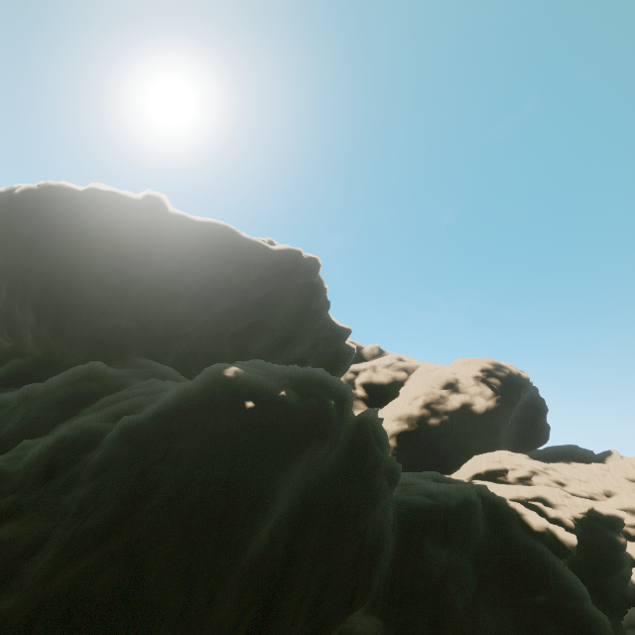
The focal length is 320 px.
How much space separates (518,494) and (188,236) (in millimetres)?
38452

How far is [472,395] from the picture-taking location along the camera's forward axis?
77312 mm

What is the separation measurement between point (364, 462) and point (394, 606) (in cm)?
757

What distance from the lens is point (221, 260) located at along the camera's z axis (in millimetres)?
31906

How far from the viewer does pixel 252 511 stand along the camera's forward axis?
1155 cm

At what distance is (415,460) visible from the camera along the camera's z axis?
72562 millimetres

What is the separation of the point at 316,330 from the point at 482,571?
103 ft

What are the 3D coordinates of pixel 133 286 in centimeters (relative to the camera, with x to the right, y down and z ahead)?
(-1717, -292, 2962)

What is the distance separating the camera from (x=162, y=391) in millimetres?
17359

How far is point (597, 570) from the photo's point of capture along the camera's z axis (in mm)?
25453

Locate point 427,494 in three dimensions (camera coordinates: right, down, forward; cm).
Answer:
(701, 1132, 2030)

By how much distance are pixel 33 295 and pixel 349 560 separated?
30.7 metres

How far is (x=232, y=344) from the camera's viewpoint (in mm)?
29969

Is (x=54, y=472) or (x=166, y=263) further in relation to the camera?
(x=166, y=263)

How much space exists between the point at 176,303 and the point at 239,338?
709 centimetres

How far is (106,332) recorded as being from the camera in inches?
1014

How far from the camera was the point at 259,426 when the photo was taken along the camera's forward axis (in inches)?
486

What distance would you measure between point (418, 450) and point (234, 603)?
6989 cm

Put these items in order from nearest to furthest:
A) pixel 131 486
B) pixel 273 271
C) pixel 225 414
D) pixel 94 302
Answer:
1. pixel 131 486
2. pixel 225 414
3. pixel 94 302
4. pixel 273 271

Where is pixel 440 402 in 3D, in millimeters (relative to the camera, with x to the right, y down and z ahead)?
(29886, 20690, 77438)

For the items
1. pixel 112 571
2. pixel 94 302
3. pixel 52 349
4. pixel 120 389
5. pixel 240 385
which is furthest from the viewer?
pixel 94 302

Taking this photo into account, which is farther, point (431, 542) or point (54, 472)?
point (431, 542)

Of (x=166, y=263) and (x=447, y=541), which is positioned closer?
(x=447, y=541)
